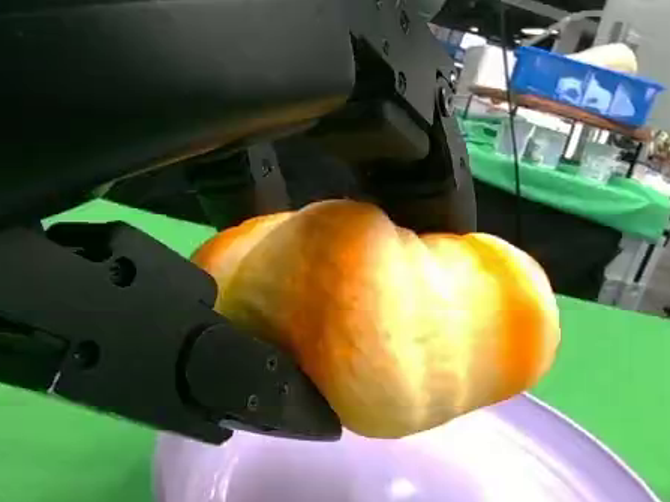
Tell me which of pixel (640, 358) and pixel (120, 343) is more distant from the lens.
pixel (640, 358)
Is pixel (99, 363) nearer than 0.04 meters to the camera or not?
no
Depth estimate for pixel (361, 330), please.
0.119 meters
